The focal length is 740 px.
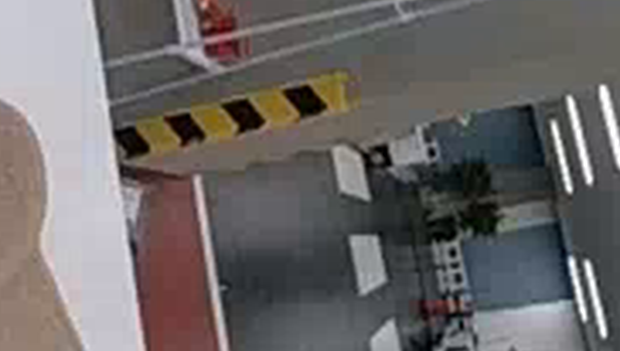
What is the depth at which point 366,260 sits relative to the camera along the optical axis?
7404mm

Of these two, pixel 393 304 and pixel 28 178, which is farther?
pixel 393 304

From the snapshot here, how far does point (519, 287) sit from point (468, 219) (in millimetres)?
1341

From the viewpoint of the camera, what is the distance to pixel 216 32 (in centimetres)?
205.3

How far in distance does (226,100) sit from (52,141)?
168.9 centimetres

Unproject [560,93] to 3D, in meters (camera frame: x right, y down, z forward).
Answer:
(0.860, -0.288, 2.718)

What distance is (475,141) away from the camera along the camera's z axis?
12.672 metres

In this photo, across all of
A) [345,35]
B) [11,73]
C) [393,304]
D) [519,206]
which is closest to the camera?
[11,73]

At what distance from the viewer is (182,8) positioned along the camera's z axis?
1.895m

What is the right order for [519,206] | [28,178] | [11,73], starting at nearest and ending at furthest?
[28,178], [11,73], [519,206]

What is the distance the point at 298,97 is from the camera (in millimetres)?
2154

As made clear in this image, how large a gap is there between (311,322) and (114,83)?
2923 mm

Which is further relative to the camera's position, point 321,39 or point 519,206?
point 519,206

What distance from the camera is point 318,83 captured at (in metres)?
2.132

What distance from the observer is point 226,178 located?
367.2cm

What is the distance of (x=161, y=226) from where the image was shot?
2.769 m

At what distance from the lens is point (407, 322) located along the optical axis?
9.199 metres

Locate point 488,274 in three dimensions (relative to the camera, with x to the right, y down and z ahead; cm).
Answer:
(281.9, 158.8, 1246.5)

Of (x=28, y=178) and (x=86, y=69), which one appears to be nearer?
(x=28, y=178)

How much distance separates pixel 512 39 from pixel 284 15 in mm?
632

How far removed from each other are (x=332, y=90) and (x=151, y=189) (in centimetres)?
93.8

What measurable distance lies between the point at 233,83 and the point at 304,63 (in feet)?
0.722

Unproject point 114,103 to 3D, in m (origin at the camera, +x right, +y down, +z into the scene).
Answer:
(-0.614, -0.224, 2.244)
